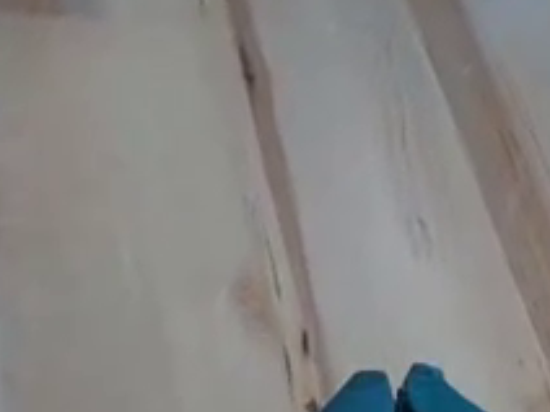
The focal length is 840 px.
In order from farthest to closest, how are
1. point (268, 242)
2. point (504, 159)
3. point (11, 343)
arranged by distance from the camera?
1. point (504, 159)
2. point (268, 242)
3. point (11, 343)

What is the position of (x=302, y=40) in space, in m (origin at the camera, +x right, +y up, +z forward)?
(0.011, 0.065, 0.337)

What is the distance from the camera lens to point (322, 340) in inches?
10.12

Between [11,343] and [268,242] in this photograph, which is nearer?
[11,343]

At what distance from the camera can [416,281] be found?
11.19 inches

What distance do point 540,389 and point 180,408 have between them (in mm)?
124

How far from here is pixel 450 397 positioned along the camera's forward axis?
0.304 feet

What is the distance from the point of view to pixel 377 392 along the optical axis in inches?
3.69

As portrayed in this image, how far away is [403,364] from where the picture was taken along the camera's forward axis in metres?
0.262

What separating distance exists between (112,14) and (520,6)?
0.203 meters

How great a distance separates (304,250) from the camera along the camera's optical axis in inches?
10.85

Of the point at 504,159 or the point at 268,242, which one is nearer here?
the point at 268,242

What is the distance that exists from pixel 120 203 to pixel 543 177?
175mm

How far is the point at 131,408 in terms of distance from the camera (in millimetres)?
224

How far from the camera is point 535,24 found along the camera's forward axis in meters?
0.402

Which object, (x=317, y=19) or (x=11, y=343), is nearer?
(x=11, y=343)

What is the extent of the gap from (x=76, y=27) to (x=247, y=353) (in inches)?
5.25

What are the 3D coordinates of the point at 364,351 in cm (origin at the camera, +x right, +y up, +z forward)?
(2.8, -4.6, 26.0)

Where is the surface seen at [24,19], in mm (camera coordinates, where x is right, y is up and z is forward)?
(-85, 63, 294)

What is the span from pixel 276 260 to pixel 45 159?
0.078m

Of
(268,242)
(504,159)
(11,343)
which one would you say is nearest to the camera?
(11,343)

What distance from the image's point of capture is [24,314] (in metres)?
0.230

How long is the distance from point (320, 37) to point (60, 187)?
13.2cm
